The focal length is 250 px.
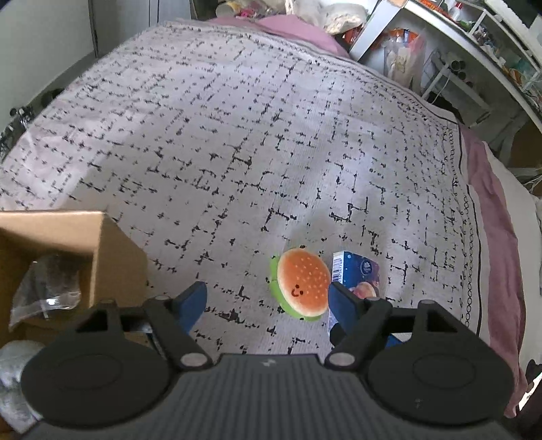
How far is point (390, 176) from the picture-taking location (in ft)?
0.984

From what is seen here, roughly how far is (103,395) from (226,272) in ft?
0.572

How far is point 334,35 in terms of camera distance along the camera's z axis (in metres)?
0.569

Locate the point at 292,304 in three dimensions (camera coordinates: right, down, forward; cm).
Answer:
(1.8, 5.9, 18.2)

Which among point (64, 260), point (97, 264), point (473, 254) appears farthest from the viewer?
point (473, 254)

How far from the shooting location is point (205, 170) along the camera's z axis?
25.6cm

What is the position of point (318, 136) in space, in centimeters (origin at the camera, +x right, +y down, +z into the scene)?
(6.5, -11.4, 30.8)

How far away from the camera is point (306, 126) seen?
12.44 inches

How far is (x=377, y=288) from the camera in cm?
20.8

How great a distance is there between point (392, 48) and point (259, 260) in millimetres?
885

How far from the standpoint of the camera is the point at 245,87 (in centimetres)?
33.8

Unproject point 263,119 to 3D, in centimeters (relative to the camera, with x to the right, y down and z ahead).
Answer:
(-0.6, -13.7, 30.8)

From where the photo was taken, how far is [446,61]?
577 millimetres

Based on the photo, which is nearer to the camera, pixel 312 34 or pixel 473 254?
pixel 473 254

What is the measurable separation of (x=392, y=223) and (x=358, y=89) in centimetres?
27.5

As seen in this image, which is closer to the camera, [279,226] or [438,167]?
[279,226]

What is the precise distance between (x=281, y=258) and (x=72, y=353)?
0.531 feet

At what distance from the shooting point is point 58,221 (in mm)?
120

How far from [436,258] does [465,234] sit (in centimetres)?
9.8

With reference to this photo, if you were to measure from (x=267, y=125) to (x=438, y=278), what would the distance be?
29.3cm

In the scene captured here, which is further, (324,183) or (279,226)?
(324,183)

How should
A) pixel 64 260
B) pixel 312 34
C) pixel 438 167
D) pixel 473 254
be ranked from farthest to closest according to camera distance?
pixel 312 34 > pixel 438 167 > pixel 473 254 > pixel 64 260

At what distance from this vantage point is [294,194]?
257 millimetres
